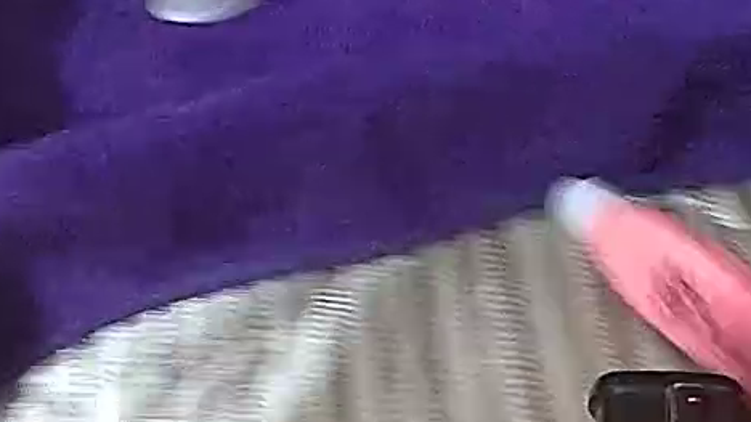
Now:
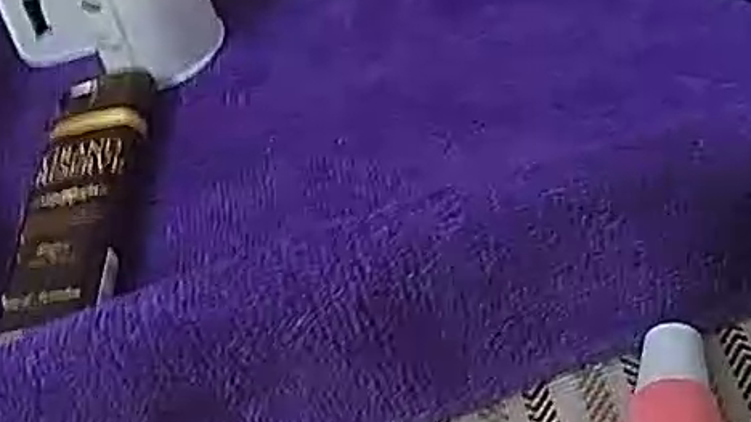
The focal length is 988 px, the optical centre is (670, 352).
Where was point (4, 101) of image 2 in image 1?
[63, 6]
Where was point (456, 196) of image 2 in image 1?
[454, 55]
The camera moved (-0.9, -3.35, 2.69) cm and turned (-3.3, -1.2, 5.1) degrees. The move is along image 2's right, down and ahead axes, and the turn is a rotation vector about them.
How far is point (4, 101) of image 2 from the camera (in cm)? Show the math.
Match in image 1: (63, 6)
Lens distortion: too large to triangulate
Depth ~ 18.6 cm
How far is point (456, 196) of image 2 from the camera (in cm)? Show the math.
Match in image 1: (454, 55)
Lens distortion: too large to triangulate
Depth ~ 12.1 cm
